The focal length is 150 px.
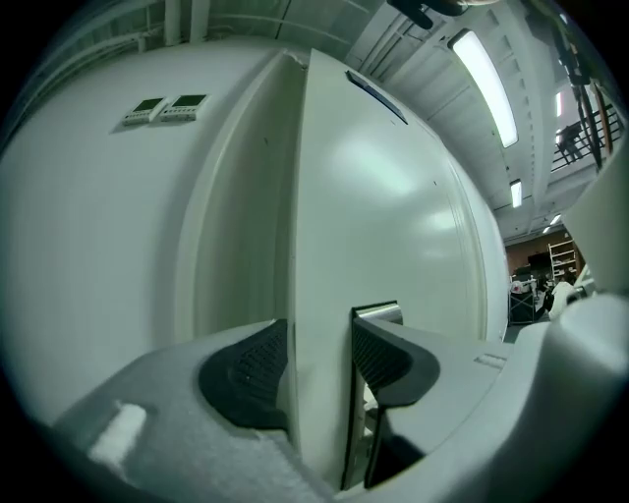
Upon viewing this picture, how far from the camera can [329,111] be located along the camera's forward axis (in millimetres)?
188

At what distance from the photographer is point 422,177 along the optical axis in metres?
0.30

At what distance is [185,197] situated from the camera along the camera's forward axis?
0.477ft

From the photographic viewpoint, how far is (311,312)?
0.11 meters

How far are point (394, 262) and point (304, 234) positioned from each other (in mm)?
119

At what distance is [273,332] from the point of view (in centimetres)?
7.5

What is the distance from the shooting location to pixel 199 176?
0.15m

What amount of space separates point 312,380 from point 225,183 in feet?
0.69

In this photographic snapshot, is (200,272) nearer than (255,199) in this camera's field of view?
Yes

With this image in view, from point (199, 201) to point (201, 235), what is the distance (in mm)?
47

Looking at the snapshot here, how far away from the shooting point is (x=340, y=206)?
0.15m

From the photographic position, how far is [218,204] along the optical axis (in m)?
0.14

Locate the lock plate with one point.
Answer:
(375, 315)

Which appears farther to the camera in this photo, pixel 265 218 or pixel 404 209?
pixel 404 209

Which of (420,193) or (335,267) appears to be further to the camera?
(420,193)

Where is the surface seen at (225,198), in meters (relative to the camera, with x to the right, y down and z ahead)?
(-0.097, -0.054, 0.139)

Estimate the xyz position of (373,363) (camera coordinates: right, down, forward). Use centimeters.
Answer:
(3.2, 6.4, 6.7)

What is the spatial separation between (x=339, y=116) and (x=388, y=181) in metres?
0.14
